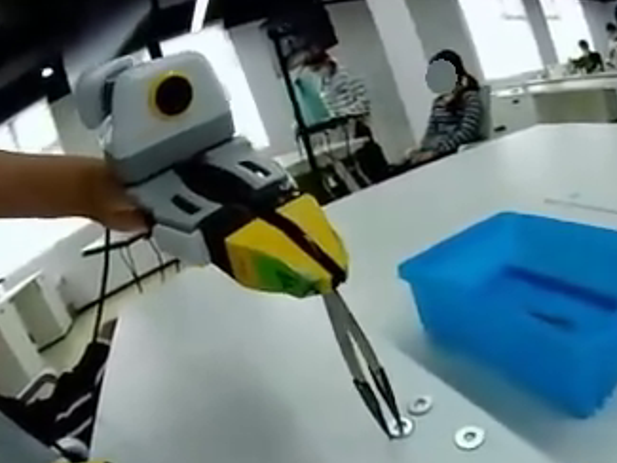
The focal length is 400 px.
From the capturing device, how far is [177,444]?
0.821 ft

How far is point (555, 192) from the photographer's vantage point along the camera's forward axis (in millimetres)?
459

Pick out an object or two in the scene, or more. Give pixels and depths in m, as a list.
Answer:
- washer (397, 425): 0.198 m

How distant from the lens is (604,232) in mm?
217

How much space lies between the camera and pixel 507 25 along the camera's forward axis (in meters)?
4.807

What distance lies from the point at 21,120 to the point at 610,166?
203.84 inches

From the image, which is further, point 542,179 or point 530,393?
point 542,179

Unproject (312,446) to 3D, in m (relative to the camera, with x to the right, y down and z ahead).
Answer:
(0.000, 0.124, 0.209)

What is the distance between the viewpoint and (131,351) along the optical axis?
451 millimetres

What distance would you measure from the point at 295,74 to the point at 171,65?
192.8 centimetres

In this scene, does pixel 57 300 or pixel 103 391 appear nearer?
pixel 103 391

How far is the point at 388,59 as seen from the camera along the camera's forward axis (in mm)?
4518

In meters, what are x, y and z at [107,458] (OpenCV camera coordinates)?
(-0.169, 0.174, 0.256)

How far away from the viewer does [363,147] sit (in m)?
2.514

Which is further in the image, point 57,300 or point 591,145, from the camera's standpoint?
point 57,300

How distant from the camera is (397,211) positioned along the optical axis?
60.9 centimetres

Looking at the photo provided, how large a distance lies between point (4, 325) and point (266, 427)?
3.428m

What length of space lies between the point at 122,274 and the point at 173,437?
14.371 ft
